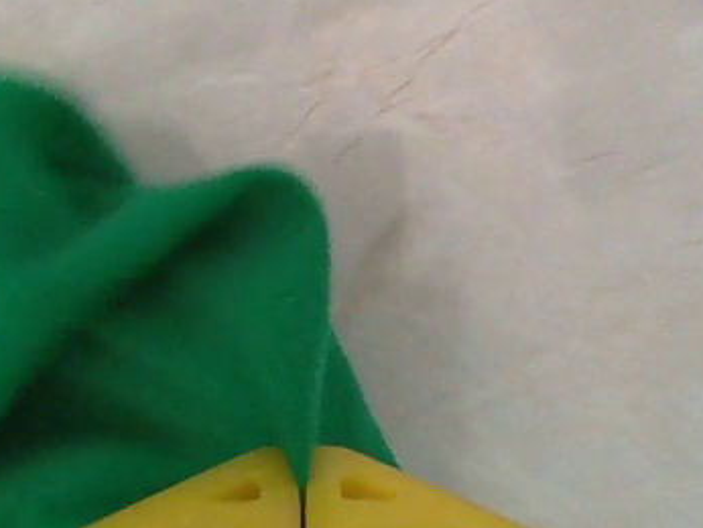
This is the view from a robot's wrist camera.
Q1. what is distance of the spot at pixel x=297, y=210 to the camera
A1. ~148 mm.

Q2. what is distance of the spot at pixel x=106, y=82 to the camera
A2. ~161 mm.

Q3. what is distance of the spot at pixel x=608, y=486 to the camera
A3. ~172 mm.

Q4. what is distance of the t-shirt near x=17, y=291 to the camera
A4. ~136 mm.

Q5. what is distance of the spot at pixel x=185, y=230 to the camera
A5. ~144 mm.

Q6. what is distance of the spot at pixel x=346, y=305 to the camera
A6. ~167 mm.

